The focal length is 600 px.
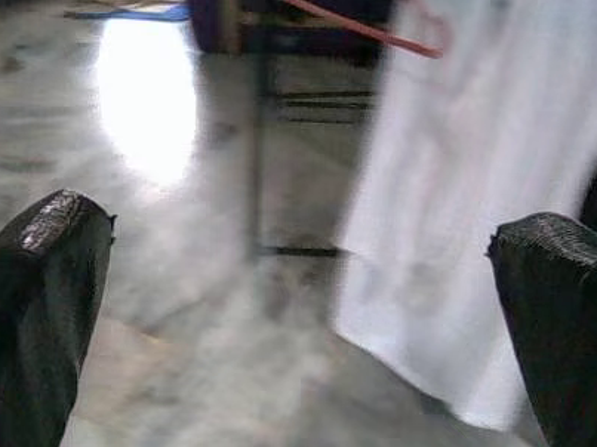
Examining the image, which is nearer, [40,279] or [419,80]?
[40,279]

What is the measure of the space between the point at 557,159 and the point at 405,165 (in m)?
0.198

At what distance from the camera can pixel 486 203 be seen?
0.729m

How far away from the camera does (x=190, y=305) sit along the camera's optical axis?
113.0cm

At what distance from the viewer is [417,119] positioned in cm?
77.2

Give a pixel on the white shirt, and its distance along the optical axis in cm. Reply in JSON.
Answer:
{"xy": [520, 135], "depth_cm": 67.6}

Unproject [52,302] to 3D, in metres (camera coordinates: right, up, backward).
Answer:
(-0.031, -0.010, -0.073)

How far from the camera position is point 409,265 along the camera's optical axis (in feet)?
2.751

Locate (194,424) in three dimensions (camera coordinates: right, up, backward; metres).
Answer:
(-0.161, -0.310, -0.919)

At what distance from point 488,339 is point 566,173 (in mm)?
241

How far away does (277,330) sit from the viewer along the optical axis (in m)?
1.089

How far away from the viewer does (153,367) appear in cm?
100.1

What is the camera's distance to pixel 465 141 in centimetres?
71.9

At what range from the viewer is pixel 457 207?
0.756 m

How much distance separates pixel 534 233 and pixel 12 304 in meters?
0.074

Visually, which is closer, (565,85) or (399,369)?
(565,85)

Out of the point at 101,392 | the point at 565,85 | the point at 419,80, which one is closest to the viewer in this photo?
the point at 565,85
